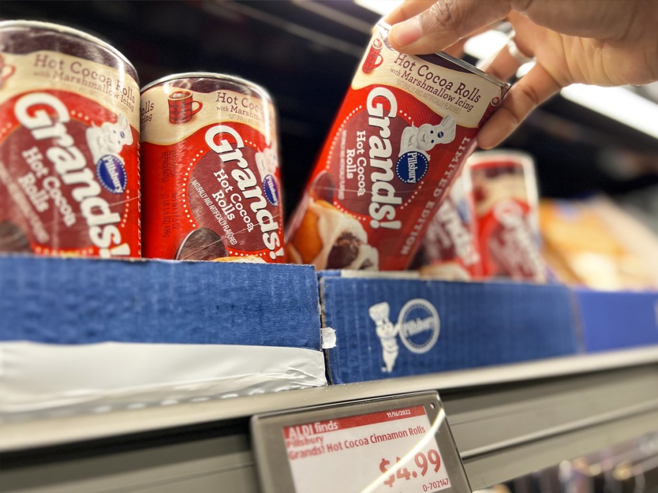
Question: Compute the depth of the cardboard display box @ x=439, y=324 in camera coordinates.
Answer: 39.3 centimetres

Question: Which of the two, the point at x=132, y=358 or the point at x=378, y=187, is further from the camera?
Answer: the point at x=378, y=187

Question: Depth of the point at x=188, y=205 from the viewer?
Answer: 32.5 centimetres

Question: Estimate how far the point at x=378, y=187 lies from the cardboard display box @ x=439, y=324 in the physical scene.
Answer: 8.8 centimetres

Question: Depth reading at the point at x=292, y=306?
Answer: 32.8 centimetres

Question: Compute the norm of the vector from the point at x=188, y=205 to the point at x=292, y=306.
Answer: 6.6 centimetres

